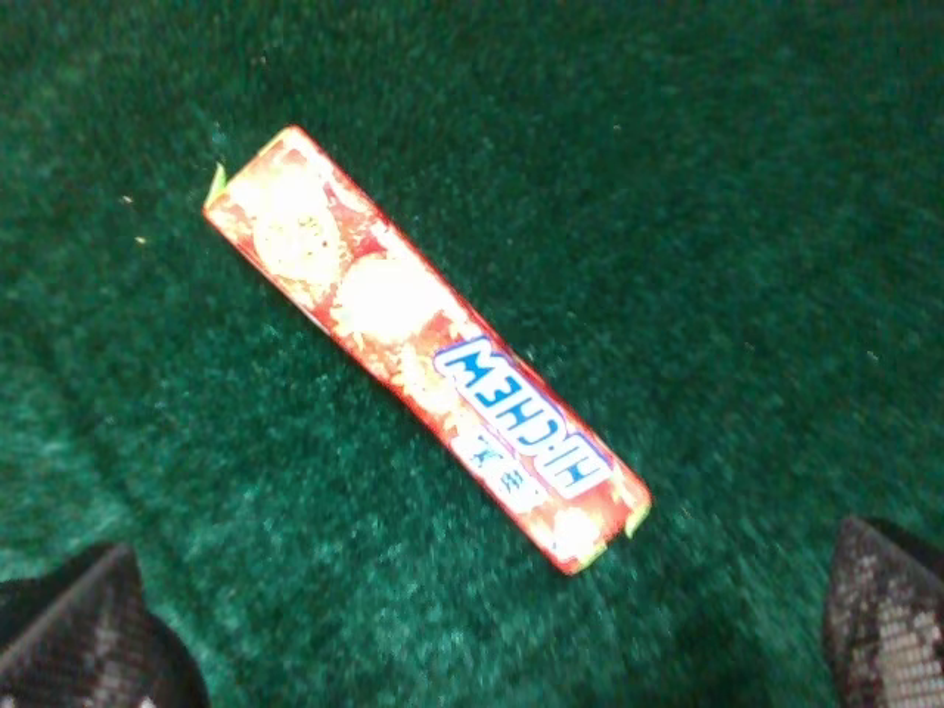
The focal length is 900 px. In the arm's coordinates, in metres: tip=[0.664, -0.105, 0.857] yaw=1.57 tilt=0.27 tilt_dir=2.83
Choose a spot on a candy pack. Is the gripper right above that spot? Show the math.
Candy pack: pixel (429, 347)
Where the gripper would land: (438, 426)
Error right in the image ≈ -0.002 m
Error up in the image ≈ 0.019 m
Image right, in the arm's axes = (cos(yaw), sin(yaw)) = (cos(1.57), sin(1.57)) = (0.001, 1.000)
Image up, in the arm's axes = (-sin(yaw), cos(yaw)) = (-1.000, 0.001)
Move = error right * image right + error up * image up = -0.002 * (0.001, 1.000) + 0.019 * (-1.000, 0.001) = (-0.019, -0.002) m
Goal = tip + move = (0.664, -0.105) + (-0.019, -0.002) = (0.645, -0.107) m
Distance to move = sqrt((-0.019)^2 + (-0.002)^2) = 0.019 m
Lined up (within 0.02 m)? 0.019 < 0.02, so yes
